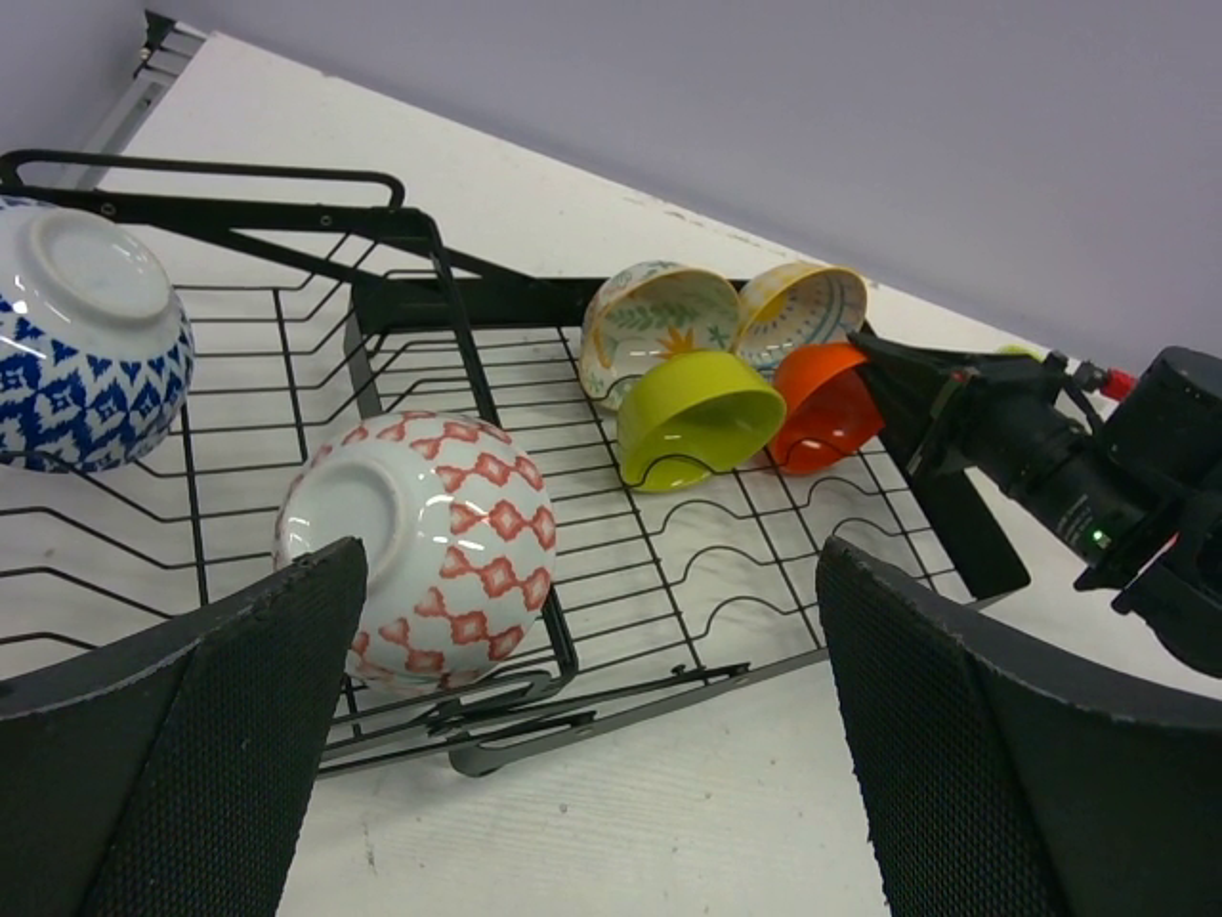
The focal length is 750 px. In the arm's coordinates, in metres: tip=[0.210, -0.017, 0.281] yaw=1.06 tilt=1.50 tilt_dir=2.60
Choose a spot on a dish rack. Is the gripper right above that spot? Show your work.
Dish rack: at (96, 568)
Where the gripper would land: (391, 840)
Gap right in the picture ≈ -0.161 m
Gap up in the picture ≈ 0.107 m
Picture right, in the arm's axes = (cos(yaw), sin(yaw)) = (cos(1.06), sin(1.06)) = (0.489, 0.872)
Picture up, in the arm's axes = (-sin(yaw), cos(yaw)) = (-0.872, 0.489)
Move = gap right × picture right + gap up × picture up = -0.161 × (0.489, 0.872) + 0.107 × (-0.872, 0.489) = (-0.172, -0.088) m
Goal = tip + move = (0.210, -0.017) + (-0.172, -0.088) = (0.038, -0.105) m
Length of the move = √((-0.172)² + (-0.088)²) = 0.193 m
Lined up (within 0.02 m)? 0.193 ≥ 0.02, so no
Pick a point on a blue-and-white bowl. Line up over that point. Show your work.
Blue-and-white bowl: at (96, 333)
Where the gripper would land: (391, 840)
Gap right in the picture ≈ -0.146 m
Gap up in the picture ≈ 0.124 m
Picture right, in the arm's axes = (cos(yaw), sin(yaw)) = (cos(1.06), sin(1.06)) = (0.489, 0.872)
Picture up, in the arm's axes = (-sin(yaw), cos(yaw)) = (-0.872, 0.489)
Move = gap right × picture right + gap up × picture up = -0.146 × (0.489, 0.872) + 0.124 × (-0.872, 0.489) = (-0.180, -0.067) m
Goal = tip + move = (0.210, -0.017) + (-0.180, -0.067) = (0.030, -0.084) m
Length of the move = √((-0.180)² + (-0.067)²) = 0.192 m
Already lined up (within 0.02 m)? 0.192 ≥ 0.02, so no
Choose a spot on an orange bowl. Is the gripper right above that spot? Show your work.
Orange bowl: at (833, 419)
Where the gripper would land: (391, 840)
Gap right in the picture ≈ 0.263 m
Gap up in the picture ≈ 0.292 m
Picture right, in the arm's axes = (cos(yaw), sin(yaw)) = (cos(1.06), sin(1.06)) = (0.489, 0.872)
Picture up, in the arm's axes = (-sin(yaw), cos(yaw)) = (-0.872, 0.489)
Move = gap right × picture right + gap up × picture up = 0.263 × (0.489, 0.872) + 0.292 × (-0.872, 0.489) = (-0.126, 0.372) m
Goal = tip + move = (0.210, -0.017) + (-0.126, 0.372) = (0.084, 0.355) m
Length of the move = √((-0.126)² + 0.372²) = 0.393 m
Lined up (within 0.02 m)? 0.393 ≥ 0.02, so no
